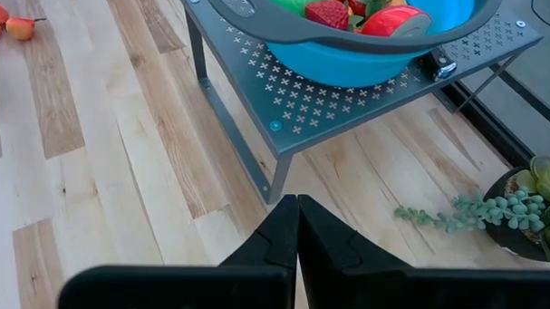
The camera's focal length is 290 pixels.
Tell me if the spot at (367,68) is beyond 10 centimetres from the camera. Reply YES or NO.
YES
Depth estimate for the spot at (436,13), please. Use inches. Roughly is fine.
10 inches
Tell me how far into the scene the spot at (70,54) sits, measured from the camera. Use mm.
428 millimetres
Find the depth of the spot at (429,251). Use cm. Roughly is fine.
33 centimetres
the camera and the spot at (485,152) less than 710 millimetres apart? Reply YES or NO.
YES
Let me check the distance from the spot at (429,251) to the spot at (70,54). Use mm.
552 millimetres
